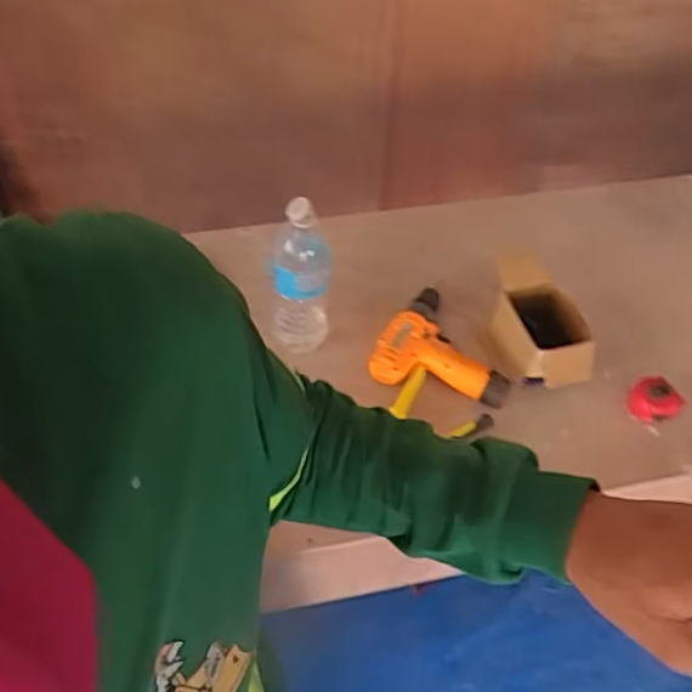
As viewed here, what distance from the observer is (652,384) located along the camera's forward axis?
1.013m

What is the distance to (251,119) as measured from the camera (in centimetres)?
172.6

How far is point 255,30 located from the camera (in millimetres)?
1574

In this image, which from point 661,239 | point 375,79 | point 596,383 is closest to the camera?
point 596,383

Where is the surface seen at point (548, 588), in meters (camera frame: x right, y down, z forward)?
(0.446, 0.534, 1.561)

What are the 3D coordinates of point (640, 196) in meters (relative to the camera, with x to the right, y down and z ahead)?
(0.539, -0.275, 1.296)

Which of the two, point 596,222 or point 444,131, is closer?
point 596,222

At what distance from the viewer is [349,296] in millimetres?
1150

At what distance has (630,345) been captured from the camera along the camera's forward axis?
1171mm

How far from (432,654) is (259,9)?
1422mm

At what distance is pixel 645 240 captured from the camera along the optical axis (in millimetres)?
1255

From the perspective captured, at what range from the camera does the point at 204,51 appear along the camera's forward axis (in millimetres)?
1594

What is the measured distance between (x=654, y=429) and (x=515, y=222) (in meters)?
0.460

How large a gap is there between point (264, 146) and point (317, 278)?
0.928 m

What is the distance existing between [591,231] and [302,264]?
24.08 inches

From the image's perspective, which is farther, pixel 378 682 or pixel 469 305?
pixel 378 682

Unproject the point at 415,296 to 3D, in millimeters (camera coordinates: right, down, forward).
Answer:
(110, -77, 1114)

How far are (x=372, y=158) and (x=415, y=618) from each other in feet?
3.689

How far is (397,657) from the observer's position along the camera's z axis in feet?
4.787

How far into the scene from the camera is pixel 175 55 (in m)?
1.592

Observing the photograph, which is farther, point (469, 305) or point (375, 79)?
point (375, 79)

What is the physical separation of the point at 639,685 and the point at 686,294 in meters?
0.826

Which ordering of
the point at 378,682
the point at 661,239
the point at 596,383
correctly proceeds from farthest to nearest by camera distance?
the point at 378,682 > the point at 661,239 > the point at 596,383
